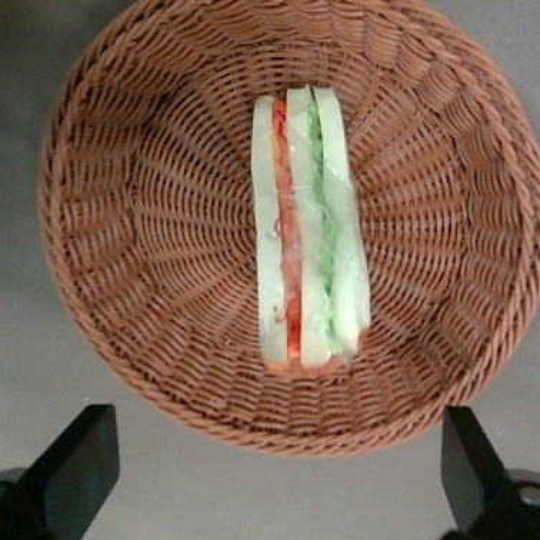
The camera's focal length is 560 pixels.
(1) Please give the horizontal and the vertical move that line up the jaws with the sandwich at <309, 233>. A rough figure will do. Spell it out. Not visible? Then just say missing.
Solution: one centimetre to the right, then four centimetres up
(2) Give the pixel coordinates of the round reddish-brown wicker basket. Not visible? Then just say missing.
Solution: <136, 142>
